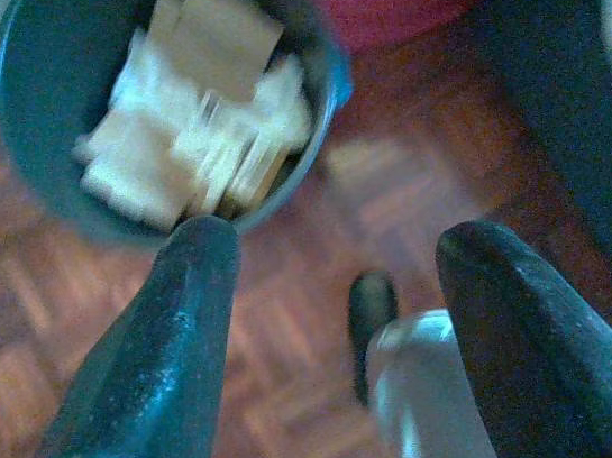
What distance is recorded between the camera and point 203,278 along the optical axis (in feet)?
0.24

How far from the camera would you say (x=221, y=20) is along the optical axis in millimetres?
466

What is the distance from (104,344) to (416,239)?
623 mm

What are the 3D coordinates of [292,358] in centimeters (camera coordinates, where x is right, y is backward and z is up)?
(-2.0, -65.2, -18.5)

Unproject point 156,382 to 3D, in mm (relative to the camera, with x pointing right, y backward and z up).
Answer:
(-18, -56, -19)

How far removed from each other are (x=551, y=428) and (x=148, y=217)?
1.537 feet

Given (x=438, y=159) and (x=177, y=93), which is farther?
(x=438, y=159)

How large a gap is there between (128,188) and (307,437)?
42.3 cm

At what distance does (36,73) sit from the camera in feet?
1.44

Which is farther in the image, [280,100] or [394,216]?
[394,216]

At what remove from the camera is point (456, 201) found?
65.7 cm

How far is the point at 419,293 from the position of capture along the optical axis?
25.70 inches

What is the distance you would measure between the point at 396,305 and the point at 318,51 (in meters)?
0.38

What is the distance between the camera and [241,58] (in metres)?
0.47

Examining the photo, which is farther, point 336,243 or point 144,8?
point 336,243

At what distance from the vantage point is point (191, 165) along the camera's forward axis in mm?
496

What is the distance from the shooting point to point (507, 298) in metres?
0.07

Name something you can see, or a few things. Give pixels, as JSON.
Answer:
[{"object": "black waste bin", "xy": [44, 71]}]
